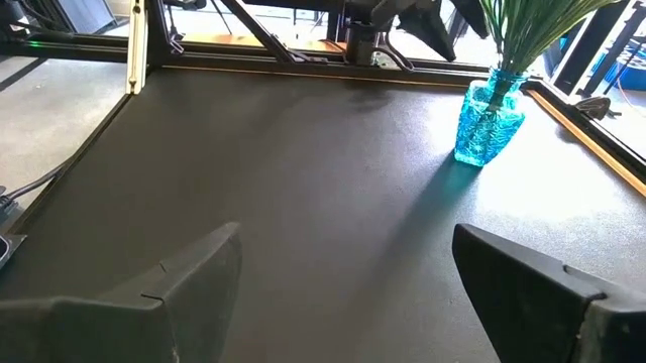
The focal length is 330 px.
Distance of the spot at 616,223 relative to the spot at 223,131, in millimeters? Answer: 504
Distance of the spot at 6,293 relative to the spot at 296,309, in millimeters? Answer: 225
Distance of the spot at 515,330 relative to the spot at 427,275, in millimeters? Answer: 237
I wonder if the spot at 6,293 is further away from the camera than the spot at 616,223. Return a boolean. Answer: False
